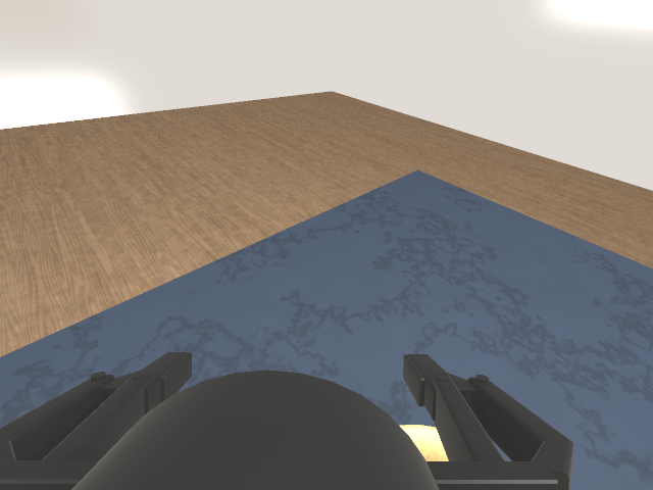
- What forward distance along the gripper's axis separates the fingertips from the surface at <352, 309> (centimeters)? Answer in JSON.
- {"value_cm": 19.6}
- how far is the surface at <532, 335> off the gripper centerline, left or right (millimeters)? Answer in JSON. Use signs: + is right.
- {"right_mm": 251}
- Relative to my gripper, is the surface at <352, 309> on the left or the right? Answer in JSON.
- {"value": "right"}
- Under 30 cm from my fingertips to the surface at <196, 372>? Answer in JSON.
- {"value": true}
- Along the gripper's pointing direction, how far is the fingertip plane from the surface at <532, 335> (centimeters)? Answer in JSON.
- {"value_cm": 18.4}
